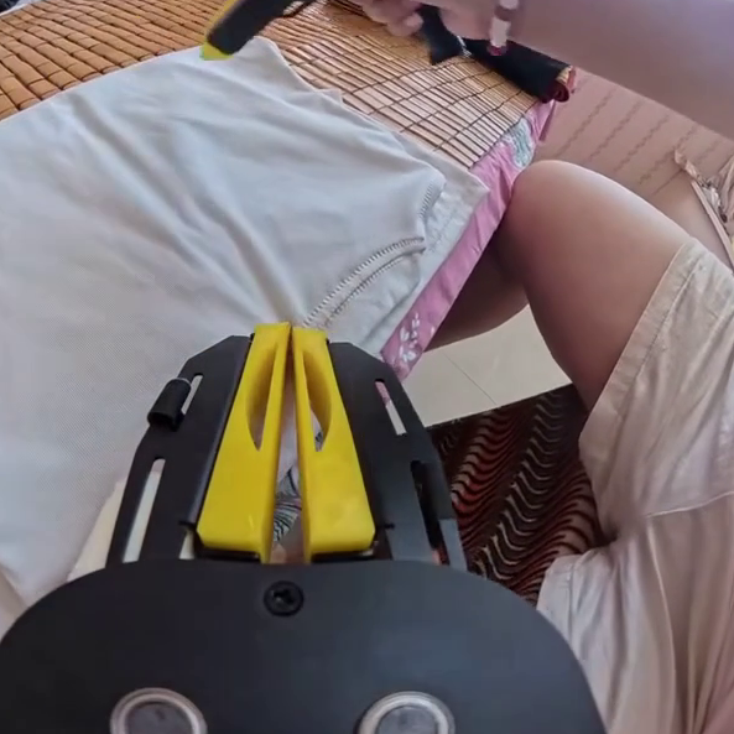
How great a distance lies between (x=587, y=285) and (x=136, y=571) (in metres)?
0.400

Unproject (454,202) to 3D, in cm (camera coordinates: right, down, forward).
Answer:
(8.9, -15.4, 31.0)

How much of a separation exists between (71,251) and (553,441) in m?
0.455

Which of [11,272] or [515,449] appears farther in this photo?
[515,449]

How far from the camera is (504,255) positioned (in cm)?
45.6

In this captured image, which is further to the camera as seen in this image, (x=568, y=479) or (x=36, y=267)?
(x=568, y=479)

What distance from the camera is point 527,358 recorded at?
117.1cm

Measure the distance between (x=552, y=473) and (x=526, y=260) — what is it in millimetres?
252

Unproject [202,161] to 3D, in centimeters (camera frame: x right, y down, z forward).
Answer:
(-12.1, -15.5, 21.4)

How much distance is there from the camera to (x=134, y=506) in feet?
0.194

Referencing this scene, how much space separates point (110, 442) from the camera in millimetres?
138

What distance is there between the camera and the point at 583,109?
1280mm

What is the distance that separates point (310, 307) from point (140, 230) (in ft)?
0.397

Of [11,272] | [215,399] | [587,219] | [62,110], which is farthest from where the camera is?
[587,219]

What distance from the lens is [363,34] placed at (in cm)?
44.9

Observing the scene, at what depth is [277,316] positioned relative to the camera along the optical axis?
19.9 centimetres

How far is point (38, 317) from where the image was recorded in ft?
0.445

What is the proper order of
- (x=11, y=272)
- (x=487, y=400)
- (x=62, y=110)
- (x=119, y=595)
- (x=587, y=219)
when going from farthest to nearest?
1. (x=487, y=400)
2. (x=587, y=219)
3. (x=62, y=110)
4. (x=11, y=272)
5. (x=119, y=595)

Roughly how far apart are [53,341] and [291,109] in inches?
11.49

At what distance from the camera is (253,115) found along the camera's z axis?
25.2cm

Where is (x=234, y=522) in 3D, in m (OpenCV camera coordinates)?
(-0.025, 0.032, 0.063)

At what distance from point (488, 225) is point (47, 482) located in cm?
45.6

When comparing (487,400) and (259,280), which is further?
(487,400)
